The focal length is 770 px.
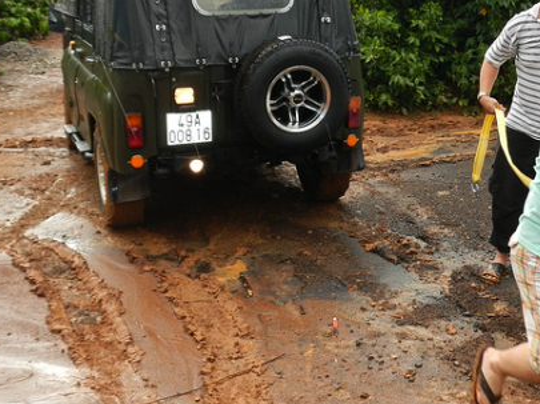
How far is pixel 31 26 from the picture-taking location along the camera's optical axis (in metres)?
14.1

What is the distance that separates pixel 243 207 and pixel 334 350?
8.11 ft

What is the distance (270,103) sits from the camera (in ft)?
16.9

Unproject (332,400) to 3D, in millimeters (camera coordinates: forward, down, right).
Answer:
(3478, 890, 285)

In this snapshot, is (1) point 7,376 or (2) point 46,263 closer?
(1) point 7,376

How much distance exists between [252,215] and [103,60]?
1647 millimetres

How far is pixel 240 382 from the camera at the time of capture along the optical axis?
369cm

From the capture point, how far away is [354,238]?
18.6 feet

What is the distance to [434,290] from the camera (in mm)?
4740

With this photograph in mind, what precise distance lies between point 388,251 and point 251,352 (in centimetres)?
172

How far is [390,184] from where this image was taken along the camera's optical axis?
7.11 m

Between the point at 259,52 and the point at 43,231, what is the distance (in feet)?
7.07

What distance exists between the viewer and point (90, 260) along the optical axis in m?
5.27

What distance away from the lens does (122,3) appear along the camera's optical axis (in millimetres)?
5219

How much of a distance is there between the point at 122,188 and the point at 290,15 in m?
1.73

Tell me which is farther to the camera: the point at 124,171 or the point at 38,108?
the point at 38,108

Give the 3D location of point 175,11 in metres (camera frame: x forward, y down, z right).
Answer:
(5.30, -1.32, -0.65)

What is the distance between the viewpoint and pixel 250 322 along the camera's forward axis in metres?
4.35

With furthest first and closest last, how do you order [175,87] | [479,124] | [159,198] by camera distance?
[479,124] → [159,198] → [175,87]

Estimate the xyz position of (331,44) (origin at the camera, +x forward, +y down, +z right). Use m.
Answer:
(5.67, -1.18, 0.46)

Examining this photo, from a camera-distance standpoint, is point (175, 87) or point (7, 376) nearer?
point (7, 376)

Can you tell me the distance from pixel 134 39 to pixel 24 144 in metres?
4.15

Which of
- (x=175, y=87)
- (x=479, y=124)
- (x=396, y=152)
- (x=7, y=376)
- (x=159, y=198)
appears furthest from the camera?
(x=479, y=124)
